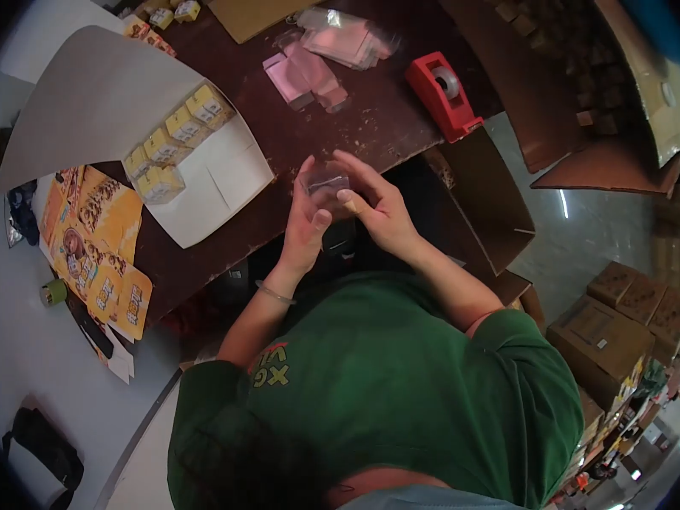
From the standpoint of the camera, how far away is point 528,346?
0.217 meters

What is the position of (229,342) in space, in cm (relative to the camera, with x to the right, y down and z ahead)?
(-17.2, 13.6, 36.5)

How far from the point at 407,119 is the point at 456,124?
8.7cm

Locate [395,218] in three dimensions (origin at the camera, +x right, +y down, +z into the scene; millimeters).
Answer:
(66, -43, 301)

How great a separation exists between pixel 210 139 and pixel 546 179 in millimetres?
663

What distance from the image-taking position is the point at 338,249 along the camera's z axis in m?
0.405

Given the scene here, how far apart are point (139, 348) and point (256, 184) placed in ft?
2.630

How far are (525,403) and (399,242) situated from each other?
228 mm

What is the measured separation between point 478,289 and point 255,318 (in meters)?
0.336

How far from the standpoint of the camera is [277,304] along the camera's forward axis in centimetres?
36.0

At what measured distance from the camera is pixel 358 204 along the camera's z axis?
0.296 meters

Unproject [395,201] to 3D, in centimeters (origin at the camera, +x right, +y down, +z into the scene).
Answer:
(6.5, -6.3, 30.0)

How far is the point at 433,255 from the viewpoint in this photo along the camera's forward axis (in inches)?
13.24

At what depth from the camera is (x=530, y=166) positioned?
388 millimetres

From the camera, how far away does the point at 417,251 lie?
322 millimetres

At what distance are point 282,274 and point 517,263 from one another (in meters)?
1.334

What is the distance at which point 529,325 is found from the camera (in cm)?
25.7

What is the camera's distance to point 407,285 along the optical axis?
1.425 ft
